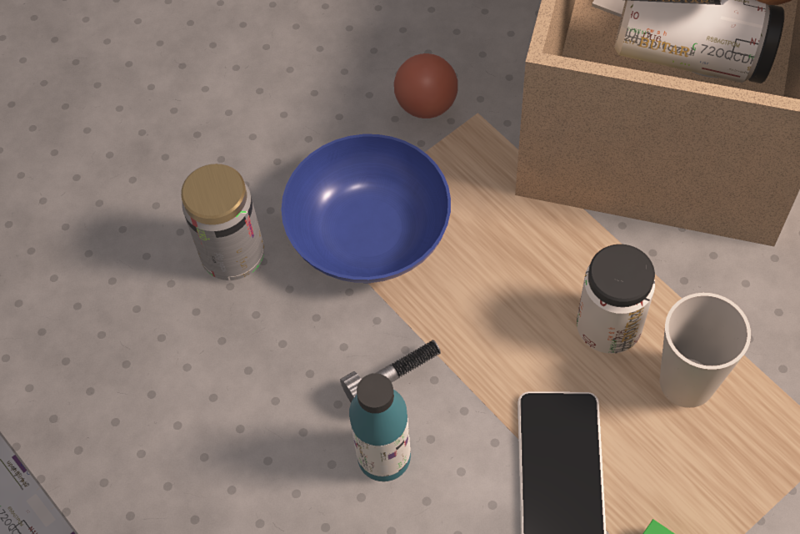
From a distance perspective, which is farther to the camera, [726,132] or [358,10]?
[358,10]

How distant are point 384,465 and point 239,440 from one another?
0.487 feet

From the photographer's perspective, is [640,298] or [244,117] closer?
[640,298]

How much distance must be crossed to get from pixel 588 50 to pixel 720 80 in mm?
142

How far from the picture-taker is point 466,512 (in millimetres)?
1153

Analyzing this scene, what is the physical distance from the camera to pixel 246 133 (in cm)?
135.7

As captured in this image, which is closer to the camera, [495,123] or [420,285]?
[420,285]

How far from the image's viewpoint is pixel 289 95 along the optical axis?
1378 mm

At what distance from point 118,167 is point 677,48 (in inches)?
22.84

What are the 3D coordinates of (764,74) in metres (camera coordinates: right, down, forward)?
(0.356, -0.187, 1.259)

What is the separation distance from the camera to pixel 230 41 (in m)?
1.416

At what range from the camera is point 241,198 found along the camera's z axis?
46.26 inches

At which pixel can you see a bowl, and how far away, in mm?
(366, 208), 1303 mm

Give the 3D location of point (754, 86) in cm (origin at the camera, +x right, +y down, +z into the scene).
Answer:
(37.3, -19.0, 135.7)

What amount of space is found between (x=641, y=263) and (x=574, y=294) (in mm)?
124

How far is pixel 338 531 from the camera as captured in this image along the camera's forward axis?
114.9cm

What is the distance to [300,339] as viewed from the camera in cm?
124.1

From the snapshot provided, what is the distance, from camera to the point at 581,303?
3.894 ft
